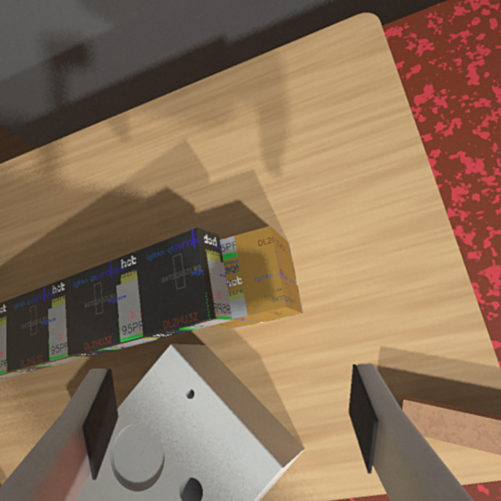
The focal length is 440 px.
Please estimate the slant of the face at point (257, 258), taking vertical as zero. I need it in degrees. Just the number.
90
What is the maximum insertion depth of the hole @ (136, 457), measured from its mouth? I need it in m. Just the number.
0.003
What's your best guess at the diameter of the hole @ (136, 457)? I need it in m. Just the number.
0.033
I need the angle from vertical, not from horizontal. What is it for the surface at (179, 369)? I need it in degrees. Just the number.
90
